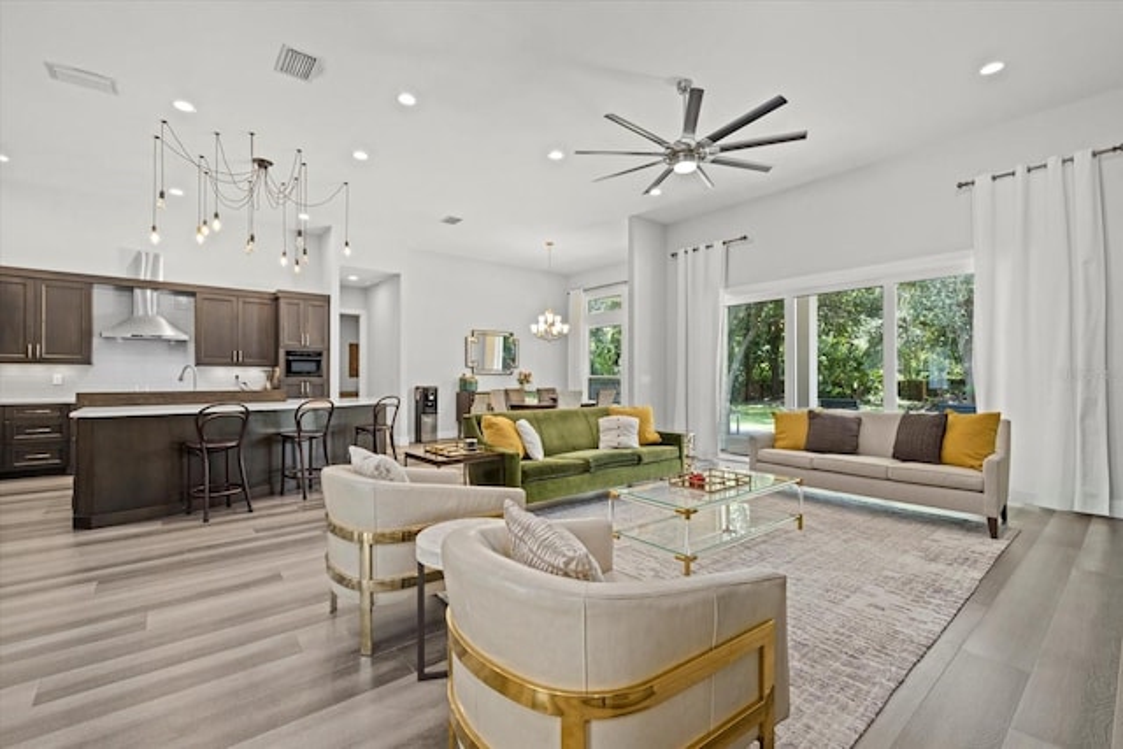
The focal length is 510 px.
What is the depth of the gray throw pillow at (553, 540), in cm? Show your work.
Endpoints: (506, 527), (602, 570)
Actual size ≈ 29.0 cm
Size in the image = sqrt((602 - 506)^2 + (570 - 527)^2) = 105 px
Distance = focal length * actual size / size in the image = 510 * 29.0 / 105 = 140.9 cm
